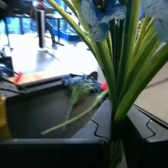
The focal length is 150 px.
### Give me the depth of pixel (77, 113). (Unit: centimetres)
51 cm.

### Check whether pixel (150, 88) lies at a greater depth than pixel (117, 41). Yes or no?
Yes.

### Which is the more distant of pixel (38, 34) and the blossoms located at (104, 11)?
Pixel (38, 34).

